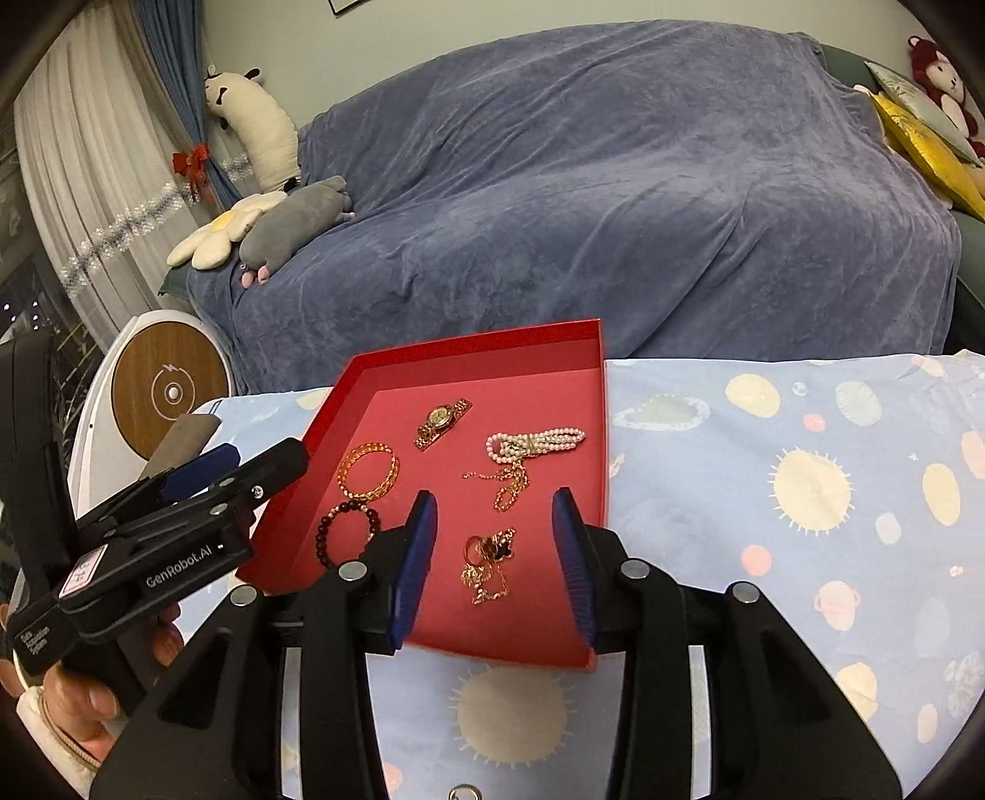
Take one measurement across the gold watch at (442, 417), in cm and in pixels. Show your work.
Actual size ≈ 5.6 cm
Edge pixels: (414, 441), (464, 399)
Size in pixels = √((464 − 414)² + (441 − 399)²) = 65 px
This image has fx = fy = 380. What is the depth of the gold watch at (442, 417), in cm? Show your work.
Distance = focal length × actual size ÷ size in pixels = 380 × 5.6 ÷ 65 = 32.7 cm
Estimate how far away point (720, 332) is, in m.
0.618
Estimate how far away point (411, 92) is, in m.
0.988
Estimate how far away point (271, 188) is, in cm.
133.1
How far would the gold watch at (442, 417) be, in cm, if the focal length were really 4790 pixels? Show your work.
Distance = focal length × actual size ÷ size in pixels = 4790 × 5.6 ÷ 65 = 412.7 cm
